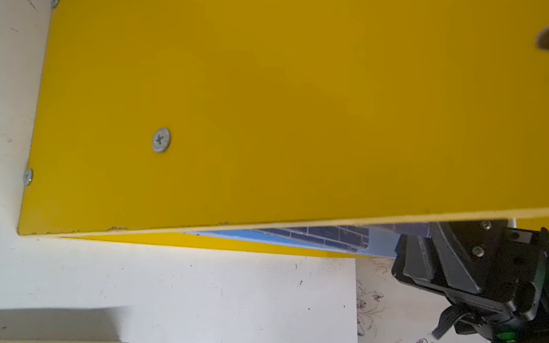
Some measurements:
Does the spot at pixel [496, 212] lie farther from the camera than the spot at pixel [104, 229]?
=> No
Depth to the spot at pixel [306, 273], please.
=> Its depth is about 56.6 centimeters.
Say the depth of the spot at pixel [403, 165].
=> Somewhere near 9.4 centimeters.
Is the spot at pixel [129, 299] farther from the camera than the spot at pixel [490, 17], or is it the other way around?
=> That would be the spot at pixel [129, 299].
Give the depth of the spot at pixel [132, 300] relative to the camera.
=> About 27.5 centimeters from the camera.
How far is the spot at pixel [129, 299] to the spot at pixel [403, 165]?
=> About 26.1 centimeters.
